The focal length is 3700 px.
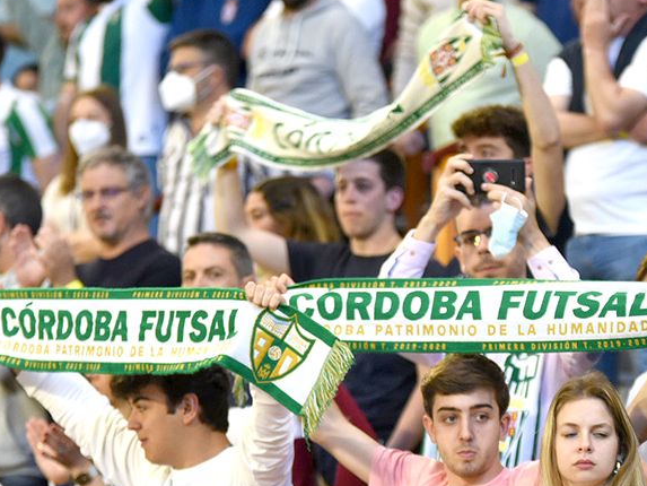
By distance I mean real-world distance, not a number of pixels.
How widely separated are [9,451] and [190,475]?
3.88 m

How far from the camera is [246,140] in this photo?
509 inches

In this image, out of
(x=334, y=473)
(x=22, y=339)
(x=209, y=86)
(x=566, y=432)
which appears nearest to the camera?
(x=566, y=432)

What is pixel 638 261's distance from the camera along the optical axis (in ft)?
42.6

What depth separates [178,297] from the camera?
1025cm

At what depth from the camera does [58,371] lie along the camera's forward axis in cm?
1062

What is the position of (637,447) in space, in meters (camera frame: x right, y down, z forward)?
(0.77, 0.50, 9.12)

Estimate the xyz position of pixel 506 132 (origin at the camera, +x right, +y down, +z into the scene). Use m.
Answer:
(0.61, -0.37, 12.43)

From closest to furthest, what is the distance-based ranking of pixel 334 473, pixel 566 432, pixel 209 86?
1. pixel 566 432
2. pixel 334 473
3. pixel 209 86

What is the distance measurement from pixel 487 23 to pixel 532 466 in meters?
2.25

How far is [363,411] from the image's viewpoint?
509 inches

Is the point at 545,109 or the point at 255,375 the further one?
the point at 545,109

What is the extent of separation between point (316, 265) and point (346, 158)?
4.09 feet

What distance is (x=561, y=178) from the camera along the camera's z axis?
1252 cm

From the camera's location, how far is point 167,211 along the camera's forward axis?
1657 centimetres

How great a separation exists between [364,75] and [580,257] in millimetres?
3896

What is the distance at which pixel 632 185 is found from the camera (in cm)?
1322

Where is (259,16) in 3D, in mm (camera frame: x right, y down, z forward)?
(-335, -1177, 19276)

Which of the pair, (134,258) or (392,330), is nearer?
(392,330)

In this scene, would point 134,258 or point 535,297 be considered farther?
point 134,258

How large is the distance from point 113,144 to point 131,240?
3212mm

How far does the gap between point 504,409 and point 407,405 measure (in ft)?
9.40

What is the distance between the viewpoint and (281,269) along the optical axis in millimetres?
13665
